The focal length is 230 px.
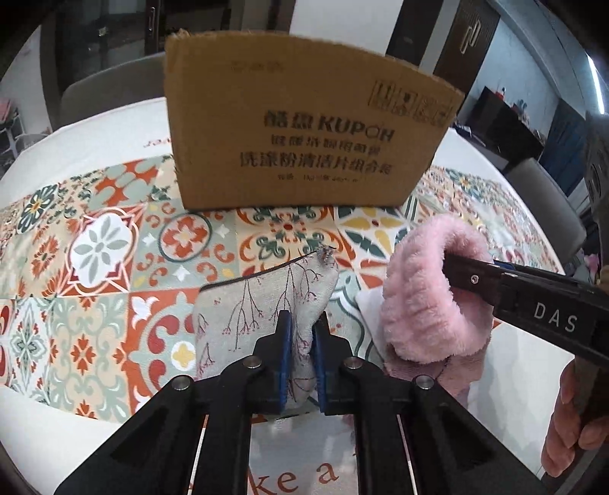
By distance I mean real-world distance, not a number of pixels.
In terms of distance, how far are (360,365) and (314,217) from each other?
16.4 centimetres

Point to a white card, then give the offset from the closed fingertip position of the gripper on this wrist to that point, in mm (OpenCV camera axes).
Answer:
(368, 304), offset (53, 1, 48)

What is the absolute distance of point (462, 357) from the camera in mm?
133

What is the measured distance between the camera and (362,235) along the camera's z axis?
219 millimetres

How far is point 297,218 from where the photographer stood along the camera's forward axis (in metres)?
0.216

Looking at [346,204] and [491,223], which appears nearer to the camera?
[346,204]

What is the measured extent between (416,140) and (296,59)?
0.123 metres

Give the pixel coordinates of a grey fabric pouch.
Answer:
(262, 300)

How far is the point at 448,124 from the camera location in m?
0.155

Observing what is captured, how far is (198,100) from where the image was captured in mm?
111

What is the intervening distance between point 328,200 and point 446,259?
0.422 ft

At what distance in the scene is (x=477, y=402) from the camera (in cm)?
13.9

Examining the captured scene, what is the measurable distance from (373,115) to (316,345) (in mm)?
159

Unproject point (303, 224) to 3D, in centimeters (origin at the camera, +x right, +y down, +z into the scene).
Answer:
(0.1, -3.2, 21.3)

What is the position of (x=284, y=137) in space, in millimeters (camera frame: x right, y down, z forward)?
(-12, -88, 152)

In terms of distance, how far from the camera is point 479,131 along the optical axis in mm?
2140

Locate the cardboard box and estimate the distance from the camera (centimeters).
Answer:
(305, 126), 14.7 centimeters

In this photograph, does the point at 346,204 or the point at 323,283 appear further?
the point at 346,204

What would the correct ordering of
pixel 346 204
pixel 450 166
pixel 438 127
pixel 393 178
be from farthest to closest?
1. pixel 450 166
2. pixel 346 204
3. pixel 393 178
4. pixel 438 127

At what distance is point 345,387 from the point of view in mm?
70
